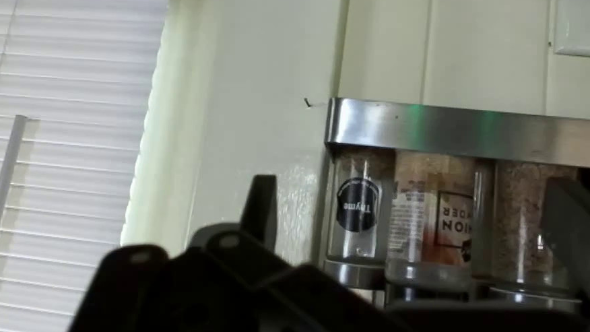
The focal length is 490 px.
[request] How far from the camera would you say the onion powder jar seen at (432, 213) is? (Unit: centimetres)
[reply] 25 cm
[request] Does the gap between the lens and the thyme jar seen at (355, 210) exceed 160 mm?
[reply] yes
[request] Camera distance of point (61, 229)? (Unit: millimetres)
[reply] 458 mm
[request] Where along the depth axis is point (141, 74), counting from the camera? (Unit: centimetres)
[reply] 47 cm
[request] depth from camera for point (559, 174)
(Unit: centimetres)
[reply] 24 cm
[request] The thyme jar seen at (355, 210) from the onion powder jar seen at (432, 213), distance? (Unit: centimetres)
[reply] 5 cm
